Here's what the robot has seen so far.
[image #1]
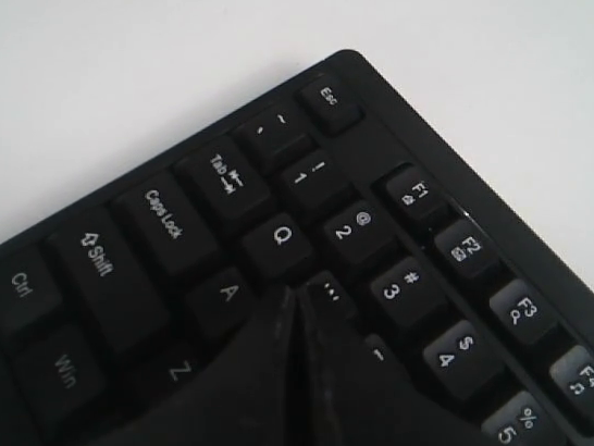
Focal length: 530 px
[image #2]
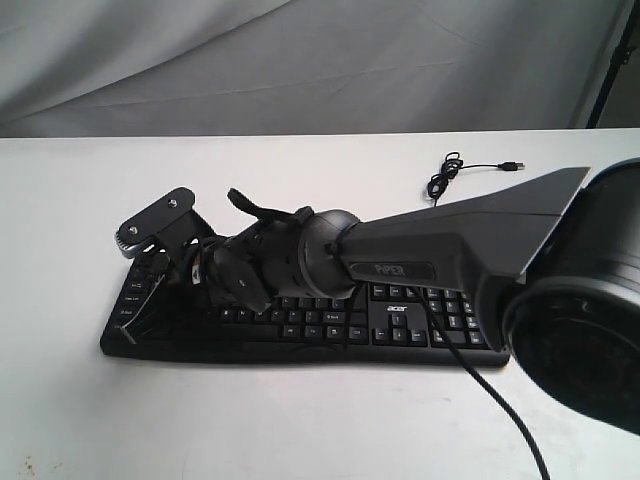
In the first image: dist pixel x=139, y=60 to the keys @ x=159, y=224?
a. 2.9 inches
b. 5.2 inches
a
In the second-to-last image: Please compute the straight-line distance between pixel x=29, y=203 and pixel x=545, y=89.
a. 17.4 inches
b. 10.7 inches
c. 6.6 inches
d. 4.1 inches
c
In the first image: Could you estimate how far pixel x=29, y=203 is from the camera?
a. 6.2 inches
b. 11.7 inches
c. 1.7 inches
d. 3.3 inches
a
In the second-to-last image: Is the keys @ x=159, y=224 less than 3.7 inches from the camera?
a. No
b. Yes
a
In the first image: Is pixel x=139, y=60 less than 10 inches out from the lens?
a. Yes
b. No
a
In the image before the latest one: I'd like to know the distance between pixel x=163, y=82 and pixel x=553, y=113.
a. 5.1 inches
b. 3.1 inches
a
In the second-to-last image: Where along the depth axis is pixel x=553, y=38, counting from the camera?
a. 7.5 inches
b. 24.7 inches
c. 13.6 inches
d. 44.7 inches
a
